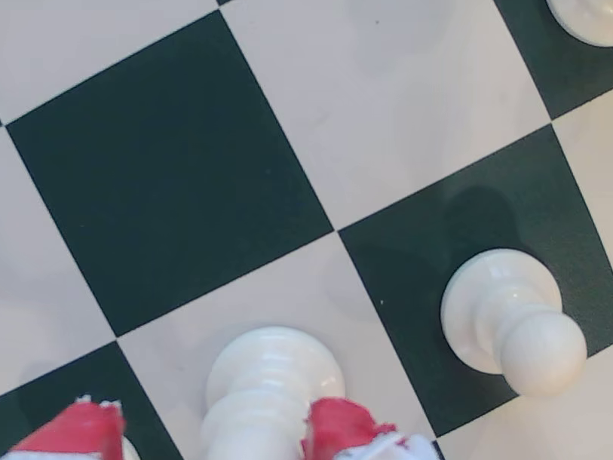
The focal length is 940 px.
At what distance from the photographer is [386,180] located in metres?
0.139

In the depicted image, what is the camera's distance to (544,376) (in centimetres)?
11.4

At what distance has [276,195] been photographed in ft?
0.456

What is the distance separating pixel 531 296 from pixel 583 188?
2.1 centimetres

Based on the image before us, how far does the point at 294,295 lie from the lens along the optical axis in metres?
0.141

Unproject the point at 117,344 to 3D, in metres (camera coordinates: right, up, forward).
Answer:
(-0.029, -0.018, 0.142)

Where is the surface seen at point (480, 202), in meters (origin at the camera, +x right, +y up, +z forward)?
(0.027, 0.004, 0.140)

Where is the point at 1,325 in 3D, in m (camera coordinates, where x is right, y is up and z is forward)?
(-0.048, -0.015, 0.141)

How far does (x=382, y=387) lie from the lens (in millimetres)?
144

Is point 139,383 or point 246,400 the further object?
point 139,383

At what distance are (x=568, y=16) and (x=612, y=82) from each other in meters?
0.013

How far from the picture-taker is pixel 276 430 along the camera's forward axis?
0.368 ft

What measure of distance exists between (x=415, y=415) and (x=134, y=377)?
0.045 m

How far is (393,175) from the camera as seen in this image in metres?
0.139

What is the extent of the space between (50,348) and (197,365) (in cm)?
2.3

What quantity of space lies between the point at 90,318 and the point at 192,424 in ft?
0.076

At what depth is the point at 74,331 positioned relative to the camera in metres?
0.142

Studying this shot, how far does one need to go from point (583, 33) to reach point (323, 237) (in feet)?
0.168

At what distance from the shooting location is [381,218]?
0.458 ft
